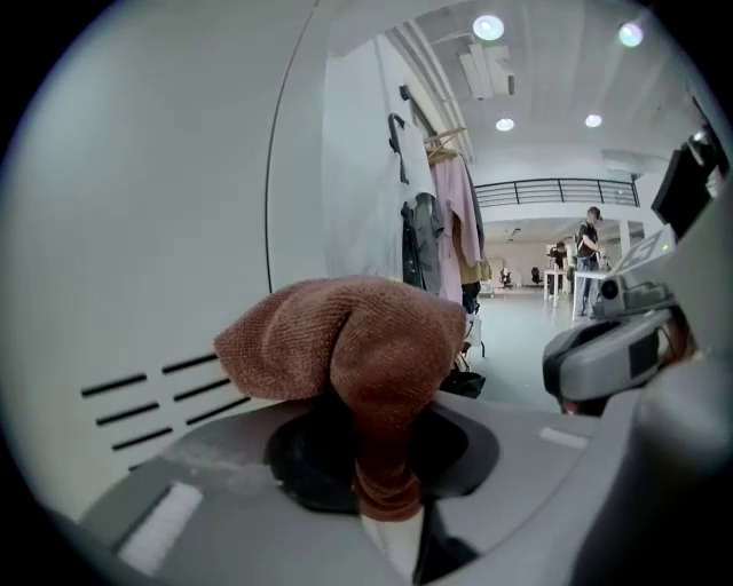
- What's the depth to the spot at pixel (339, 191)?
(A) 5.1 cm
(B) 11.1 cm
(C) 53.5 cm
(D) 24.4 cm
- C
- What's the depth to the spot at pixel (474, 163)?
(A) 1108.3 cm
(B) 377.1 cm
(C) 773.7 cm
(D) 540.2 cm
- B
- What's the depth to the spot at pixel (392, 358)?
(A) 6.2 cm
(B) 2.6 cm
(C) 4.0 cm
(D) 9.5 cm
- A
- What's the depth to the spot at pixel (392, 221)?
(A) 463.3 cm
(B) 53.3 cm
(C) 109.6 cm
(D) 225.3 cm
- B
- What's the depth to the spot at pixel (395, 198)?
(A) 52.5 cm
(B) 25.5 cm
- A
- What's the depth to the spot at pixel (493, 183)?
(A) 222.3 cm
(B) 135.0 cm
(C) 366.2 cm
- C
